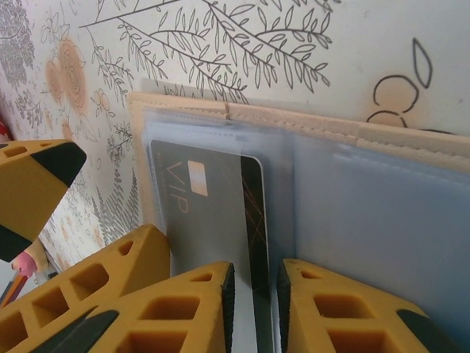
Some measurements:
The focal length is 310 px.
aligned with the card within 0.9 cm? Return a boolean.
False
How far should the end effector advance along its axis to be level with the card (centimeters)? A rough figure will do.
2 cm
